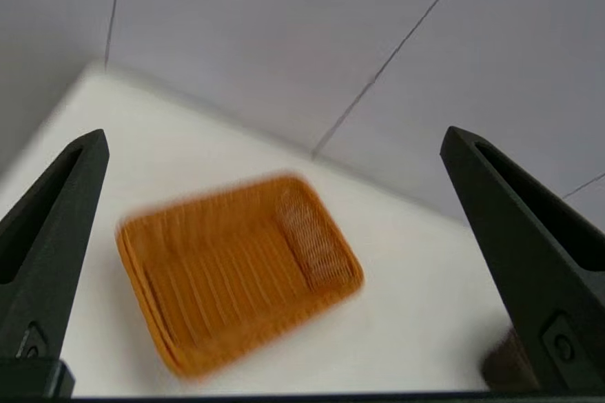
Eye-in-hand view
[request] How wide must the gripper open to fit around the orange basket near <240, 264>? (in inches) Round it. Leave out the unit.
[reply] 8
